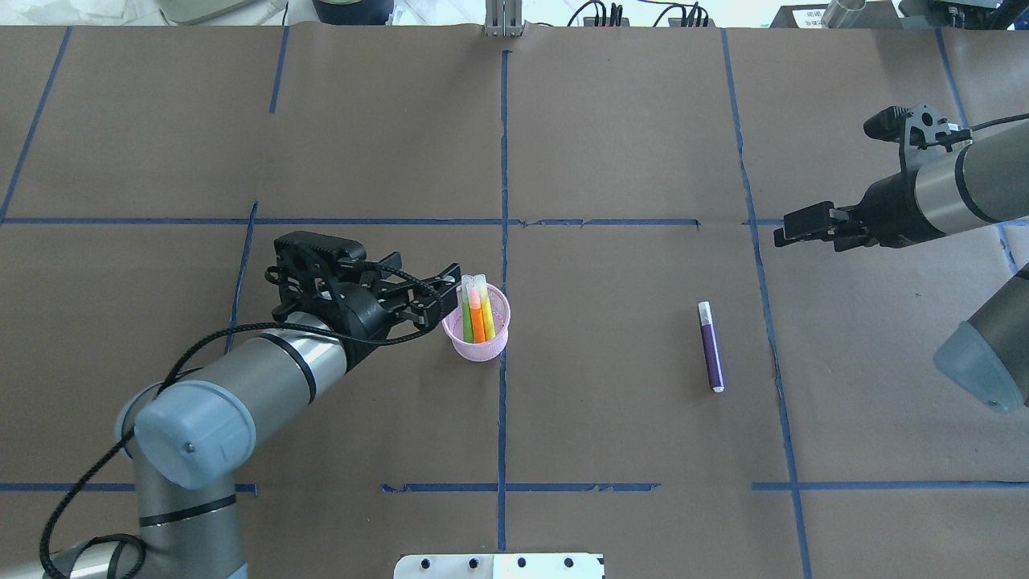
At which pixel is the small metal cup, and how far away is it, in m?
(839, 14), 1.073 m
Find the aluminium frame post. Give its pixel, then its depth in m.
(502, 18), 0.992 m
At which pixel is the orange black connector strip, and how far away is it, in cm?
(596, 21), 113.2 cm
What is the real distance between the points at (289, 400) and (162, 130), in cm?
74.1
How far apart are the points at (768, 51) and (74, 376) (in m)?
1.243
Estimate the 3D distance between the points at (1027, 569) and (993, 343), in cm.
47.1
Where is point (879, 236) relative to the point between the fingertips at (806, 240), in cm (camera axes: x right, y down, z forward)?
1.0, 0.7, -12.6
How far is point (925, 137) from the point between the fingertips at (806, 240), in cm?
17.7
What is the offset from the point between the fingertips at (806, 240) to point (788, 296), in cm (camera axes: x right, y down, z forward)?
5.1, 7.1, 15.4
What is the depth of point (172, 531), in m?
0.456
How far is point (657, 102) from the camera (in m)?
0.984
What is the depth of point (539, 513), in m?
0.743
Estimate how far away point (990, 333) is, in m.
0.491
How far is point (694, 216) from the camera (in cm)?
90.2
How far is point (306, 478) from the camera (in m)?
0.759
